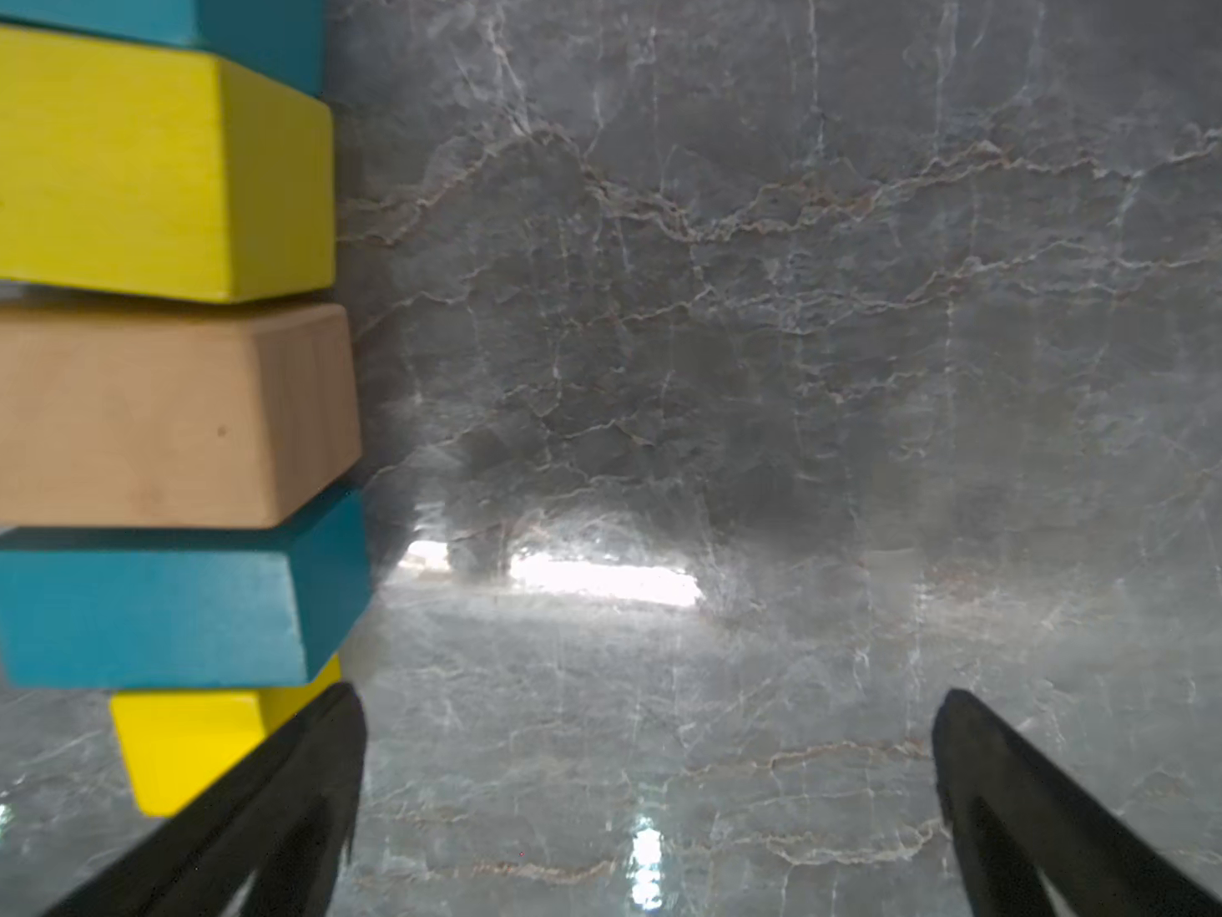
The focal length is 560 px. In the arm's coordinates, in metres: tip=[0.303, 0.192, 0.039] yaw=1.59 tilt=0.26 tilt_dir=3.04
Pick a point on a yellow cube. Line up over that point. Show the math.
Yellow cube: at (39, 156)
Going straight down, the gripper lands at: (639, 617)
Gap right in the image ~ -0.079 m
Gap up in the image ~ 0.083 m
Image right, in the arm's axes = (cos(yaw), sin(yaw)) = (cos(1.59), sin(1.59)) = (-0.019, 1.000)
Image up, in the arm's axes = (-sin(yaw), cos(yaw)) = (-1.000, -0.019)
Move = gap right * image right + gap up * image up = -0.079 * (-0.019, 1.000) + 0.083 * (-1.000, -0.019) = (-0.081, -0.081) m
Target = tip + move = (0.303, 0.192) + (-0.081, -0.081) = (0.222, 0.111) m
Length of the move = sqrt((-0.081)**2 + (-0.081)**2) = 0.115 m
Already lined up (within 0.02 m)? 0.115 >= 0.02, so no
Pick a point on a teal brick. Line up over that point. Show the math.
Teal brick: at (111, 609)
Going straight down, the gripper lands at: (639, 617)
Gap right in the image ~ -0.089 m
Gap up in the image ~ 0.019 m
Image right, in the arm's axes = (cos(yaw), sin(yaw)) = (cos(1.59), sin(1.59)) = (-0.019, 1.000)
Image up, in the arm's axes = (-sin(yaw), cos(yaw)) = (-1.000, -0.019)
Move = gap right * image right + gap up * image up = -0.089 * (-0.019, 1.000) + 0.019 * (-1.000, -0.019) = (-0.017, -0.089) m
Target = tip + move = (0.303, 0.192) + (-0.017, -0.089) = (0.286, 0.103) m
Length of the move = sqrt((-0.017)**2 + (-0.089)**2) = 0.091 m
Already lined up (within 0.02 m)? 0.091 >= 0.02, so no
